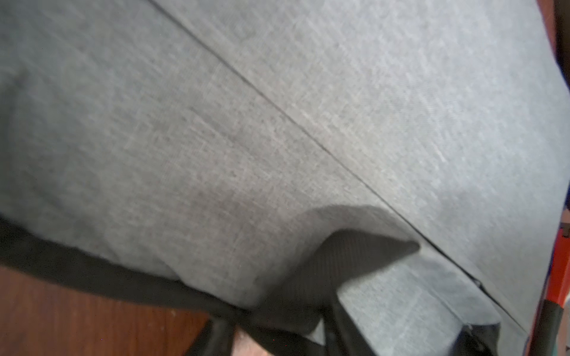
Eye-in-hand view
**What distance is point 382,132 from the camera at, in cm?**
roughly 10.2 cm

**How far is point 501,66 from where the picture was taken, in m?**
roughly 0.133 m

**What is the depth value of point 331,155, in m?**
roughly 0.096 m

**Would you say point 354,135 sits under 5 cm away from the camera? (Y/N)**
N

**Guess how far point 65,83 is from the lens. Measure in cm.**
roughly 6.5 cm

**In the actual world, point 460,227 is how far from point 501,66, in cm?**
roughly 10.4 cm

